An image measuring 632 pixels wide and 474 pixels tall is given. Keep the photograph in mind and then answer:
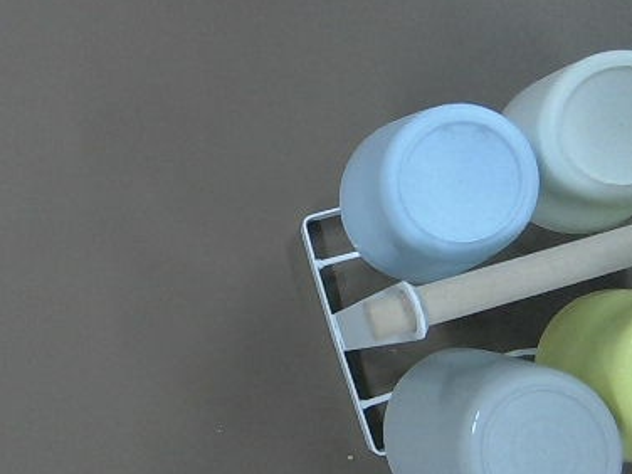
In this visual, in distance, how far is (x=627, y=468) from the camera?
436 millimetres

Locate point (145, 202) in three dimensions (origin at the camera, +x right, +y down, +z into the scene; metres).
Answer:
(-0.096, -0.019, 0.432)

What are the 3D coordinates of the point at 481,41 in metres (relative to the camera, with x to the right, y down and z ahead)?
(0.097, -0.115, 0.472)

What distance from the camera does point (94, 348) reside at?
0.41 metres

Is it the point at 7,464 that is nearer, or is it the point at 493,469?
the point at 493,469

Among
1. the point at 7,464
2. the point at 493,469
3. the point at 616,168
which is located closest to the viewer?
the point at 493,469

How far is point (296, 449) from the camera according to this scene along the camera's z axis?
41.8 cm

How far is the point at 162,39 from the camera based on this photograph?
451 mm

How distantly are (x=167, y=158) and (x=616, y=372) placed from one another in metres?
0.26

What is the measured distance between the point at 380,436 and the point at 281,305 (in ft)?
0.29

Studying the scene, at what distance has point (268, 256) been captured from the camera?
435 millimetres

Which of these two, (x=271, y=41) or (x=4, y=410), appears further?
(x=271, y=41)

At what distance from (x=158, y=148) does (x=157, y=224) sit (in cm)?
4.4

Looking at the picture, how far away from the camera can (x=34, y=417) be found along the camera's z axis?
0.41 m

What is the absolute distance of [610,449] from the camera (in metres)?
0.28

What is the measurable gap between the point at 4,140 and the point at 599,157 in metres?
0.31

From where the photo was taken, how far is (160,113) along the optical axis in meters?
0.44

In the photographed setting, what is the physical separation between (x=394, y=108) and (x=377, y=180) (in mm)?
177

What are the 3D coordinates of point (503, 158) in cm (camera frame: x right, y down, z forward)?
(6.7, -2.8, 28.7)

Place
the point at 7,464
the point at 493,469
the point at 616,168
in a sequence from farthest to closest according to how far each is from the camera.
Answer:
the point at 7,464, the point at 616,168, the point at 493,469

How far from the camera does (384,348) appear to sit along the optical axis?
1.423 ft

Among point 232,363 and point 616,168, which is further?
point 232,363

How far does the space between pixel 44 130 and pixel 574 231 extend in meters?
0.28
